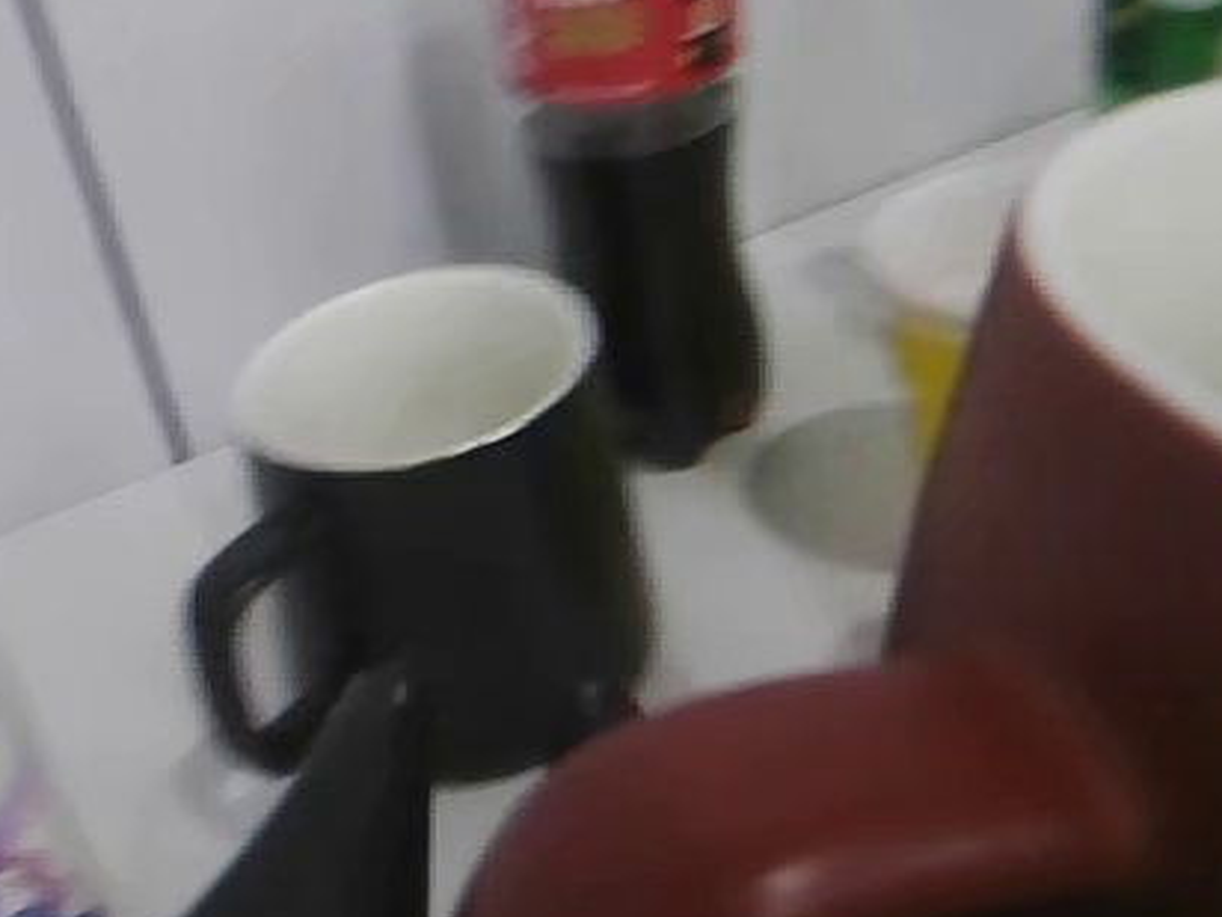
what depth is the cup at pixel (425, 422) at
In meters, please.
0.353 m

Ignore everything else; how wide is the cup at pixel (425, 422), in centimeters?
9.3 cm

